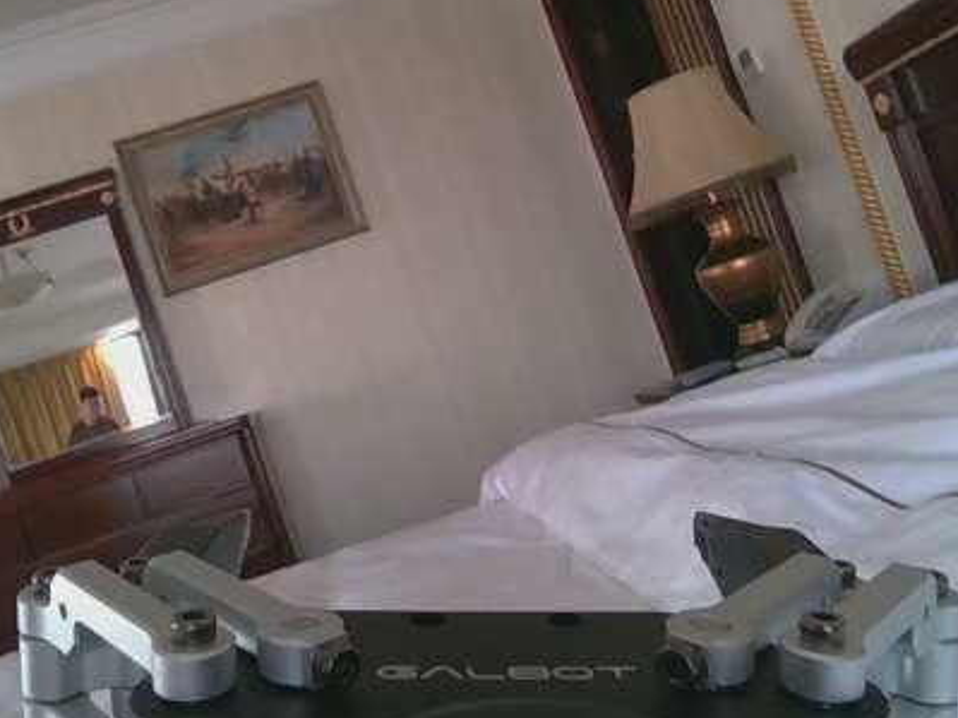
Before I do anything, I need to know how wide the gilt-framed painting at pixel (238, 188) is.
0.79 meters.
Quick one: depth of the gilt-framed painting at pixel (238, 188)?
3.56 meters.
